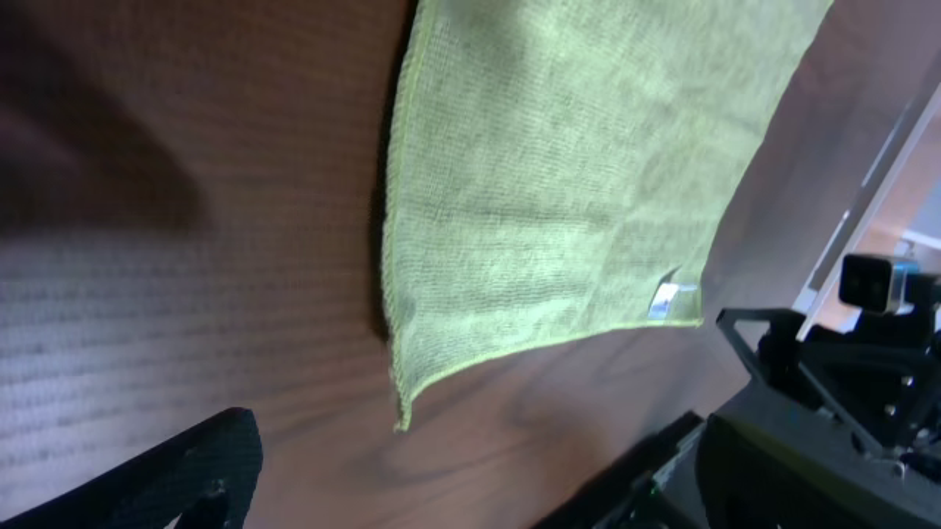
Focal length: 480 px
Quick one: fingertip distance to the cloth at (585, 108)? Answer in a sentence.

The straight-line distance between the gripper tips and the cloth at (585, 108) is 13.8 cm.

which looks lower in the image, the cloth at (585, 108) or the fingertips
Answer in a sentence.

In the image, the fingertips appear lower than the cloth at (585, 108).

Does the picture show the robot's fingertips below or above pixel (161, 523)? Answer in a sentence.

In the picture, the robot's fingertips are above pixel (161, 523).

